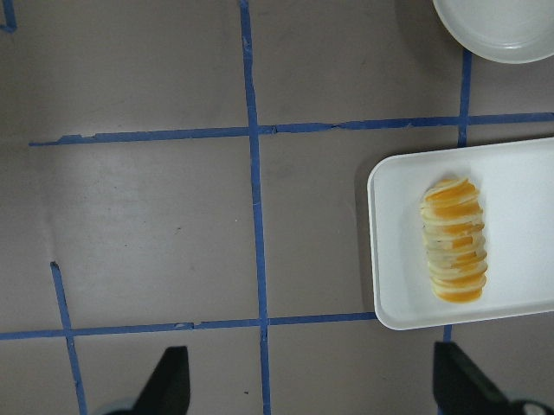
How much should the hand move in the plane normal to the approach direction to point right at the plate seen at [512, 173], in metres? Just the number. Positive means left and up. -0.259, 0.063
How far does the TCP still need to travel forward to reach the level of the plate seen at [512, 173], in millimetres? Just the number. 317
